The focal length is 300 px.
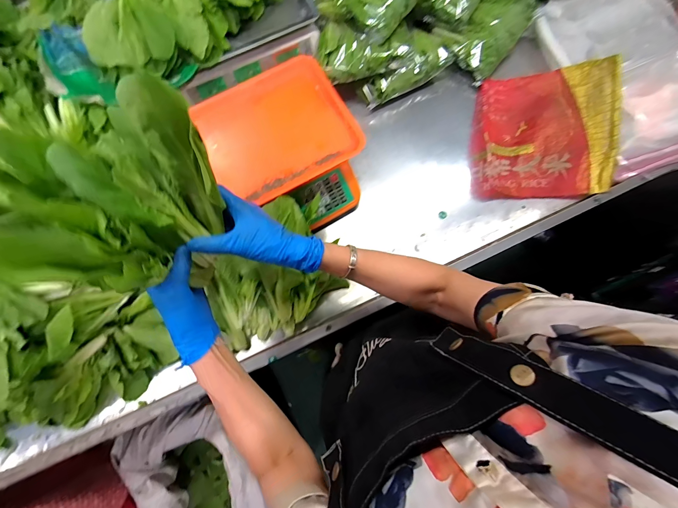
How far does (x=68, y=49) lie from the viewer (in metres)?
0.566

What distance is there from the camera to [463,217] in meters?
0.636

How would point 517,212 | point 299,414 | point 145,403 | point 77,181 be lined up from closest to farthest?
point 77,181 < point 145,403 < point 517,212 < point 299,414

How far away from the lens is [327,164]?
21.17 inches

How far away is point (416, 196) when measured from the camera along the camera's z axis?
0.633 m

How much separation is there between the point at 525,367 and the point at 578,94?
72.3 cm

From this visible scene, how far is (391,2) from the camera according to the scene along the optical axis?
1.869 feet

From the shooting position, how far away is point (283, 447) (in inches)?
14.97

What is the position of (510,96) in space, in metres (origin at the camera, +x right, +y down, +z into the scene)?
(0.394, -0.361, 0.693)

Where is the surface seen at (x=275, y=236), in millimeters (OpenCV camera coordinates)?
(-76, -21, 361)

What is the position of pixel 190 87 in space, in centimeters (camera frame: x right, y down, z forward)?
(-30.3, -34.0, 61.7)

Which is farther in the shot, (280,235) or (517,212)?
(517,212)

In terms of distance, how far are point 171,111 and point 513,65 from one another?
92.2 centimetres

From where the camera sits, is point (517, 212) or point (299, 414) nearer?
point (517, 212)

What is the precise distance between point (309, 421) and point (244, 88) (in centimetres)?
130.6

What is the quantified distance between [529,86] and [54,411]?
45.48 inches

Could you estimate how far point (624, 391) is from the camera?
0.623 ft

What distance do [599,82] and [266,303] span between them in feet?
2.699

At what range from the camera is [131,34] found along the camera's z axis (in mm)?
515

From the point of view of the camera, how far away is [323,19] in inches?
26.10

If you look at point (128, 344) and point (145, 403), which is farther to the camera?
point (145, 403)

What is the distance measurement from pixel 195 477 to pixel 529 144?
1.322 m

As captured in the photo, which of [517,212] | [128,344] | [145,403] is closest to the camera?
[128,344]
